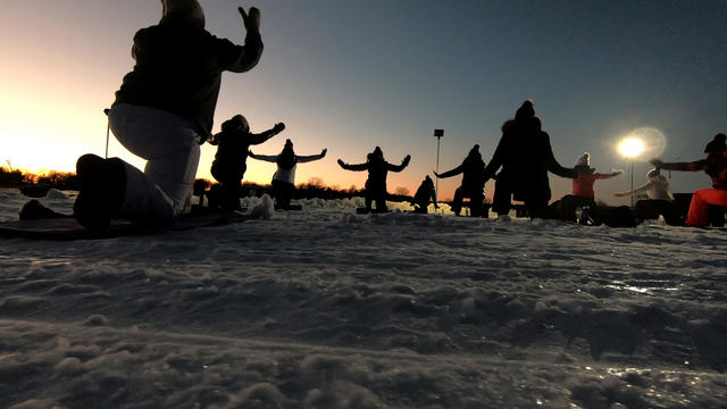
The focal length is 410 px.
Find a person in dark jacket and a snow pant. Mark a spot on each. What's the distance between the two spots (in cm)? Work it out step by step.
Person in dark jacket: pixel (524, 164), depth ≈ 382.0 cm
Snow pant: pixel (161, 161), depth ≈ 206.3 cm
Difference in the image plane ≈ 251.9 cm
Depth difference = 382.0 - 206.3 = 175.7 cm
Distance = √(difference in the image plane² + depth difference²) = √(251.9² + 175.7²) = 307.1 cm
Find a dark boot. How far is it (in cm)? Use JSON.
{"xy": [99, 191], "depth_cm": 158.4}
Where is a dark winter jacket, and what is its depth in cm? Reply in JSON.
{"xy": [184, 69], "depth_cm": 202.6}
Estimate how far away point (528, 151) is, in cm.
379.9
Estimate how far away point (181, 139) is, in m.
2.055
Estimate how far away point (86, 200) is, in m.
1.583
